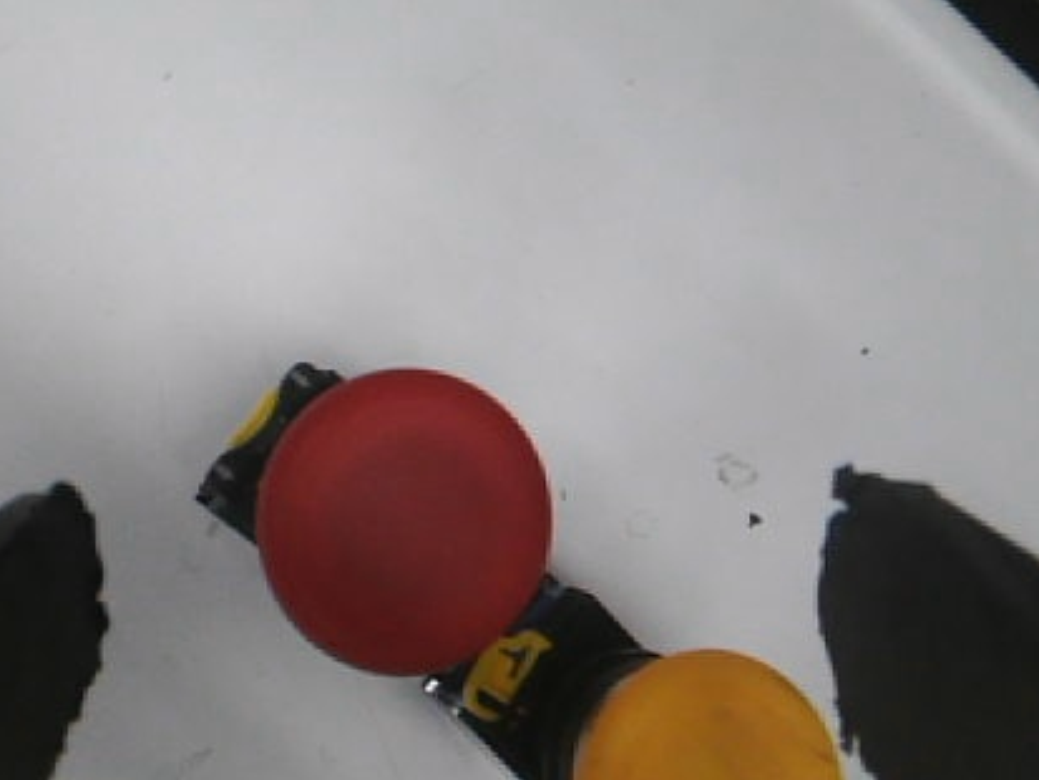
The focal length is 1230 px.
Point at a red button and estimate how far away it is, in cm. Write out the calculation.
Location: (403, 504)
Endpoints: (403, 371), (403, 673)
Span in pixels = 673 - 371 = 302 px
Actual span: about 3.8 cm
Depth = focal length * actual span / span in pixels = 1230 * 3.8 / 302 = 15.5 cm
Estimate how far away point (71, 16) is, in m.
0.23
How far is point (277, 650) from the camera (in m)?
0.23
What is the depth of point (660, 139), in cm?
26.1
